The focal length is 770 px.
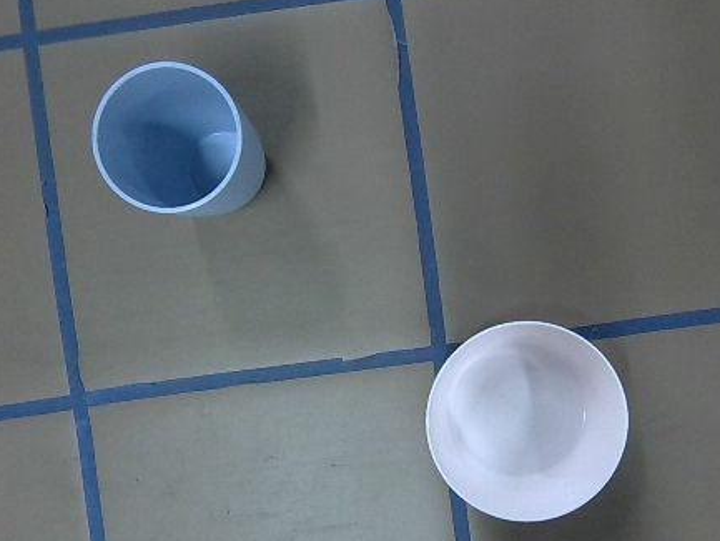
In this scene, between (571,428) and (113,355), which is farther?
(113,355)

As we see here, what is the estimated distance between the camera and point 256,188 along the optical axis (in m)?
0.511

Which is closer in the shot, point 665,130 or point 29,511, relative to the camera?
point 665,130

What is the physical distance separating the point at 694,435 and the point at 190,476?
334 millimetres

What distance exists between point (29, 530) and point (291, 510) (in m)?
0.179

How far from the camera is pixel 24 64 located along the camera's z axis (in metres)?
0.540

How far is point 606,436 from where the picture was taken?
0.460 metres

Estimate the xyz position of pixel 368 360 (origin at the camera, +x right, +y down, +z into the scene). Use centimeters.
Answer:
(0.6, 5.9, 50.9)

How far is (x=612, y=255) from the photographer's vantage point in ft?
1.620

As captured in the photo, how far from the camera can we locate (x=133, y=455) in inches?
20.60

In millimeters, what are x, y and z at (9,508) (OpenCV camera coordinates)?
(-236, 161, 531)

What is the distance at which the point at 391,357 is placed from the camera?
1.664 feet

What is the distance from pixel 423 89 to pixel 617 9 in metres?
0.136

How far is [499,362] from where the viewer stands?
0.495 m

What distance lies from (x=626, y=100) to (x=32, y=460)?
0.460m

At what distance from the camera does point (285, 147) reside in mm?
520

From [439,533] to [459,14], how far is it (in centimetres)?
34.1

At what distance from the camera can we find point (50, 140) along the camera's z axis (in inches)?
21.14

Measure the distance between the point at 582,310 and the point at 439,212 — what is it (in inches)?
4.48

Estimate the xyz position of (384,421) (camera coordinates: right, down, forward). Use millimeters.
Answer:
(16, 100, 506)
